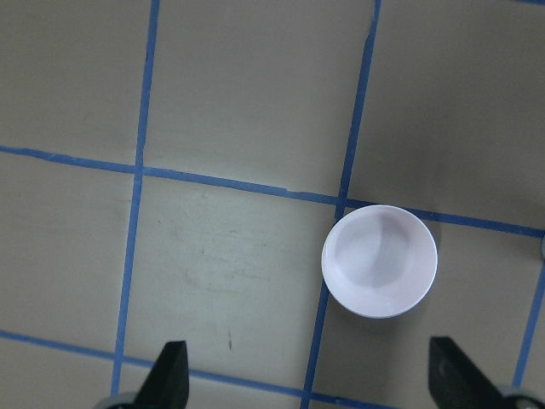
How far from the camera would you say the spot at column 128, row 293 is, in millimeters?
About 484 mm
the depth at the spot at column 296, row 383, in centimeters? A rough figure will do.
About 48 cm
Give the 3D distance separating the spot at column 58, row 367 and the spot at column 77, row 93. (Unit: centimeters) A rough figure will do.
About 34 cm
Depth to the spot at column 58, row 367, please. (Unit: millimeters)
About 504 mm
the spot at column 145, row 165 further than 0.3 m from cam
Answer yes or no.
Yes
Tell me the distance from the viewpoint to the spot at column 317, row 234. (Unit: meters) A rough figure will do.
About 0.45 m
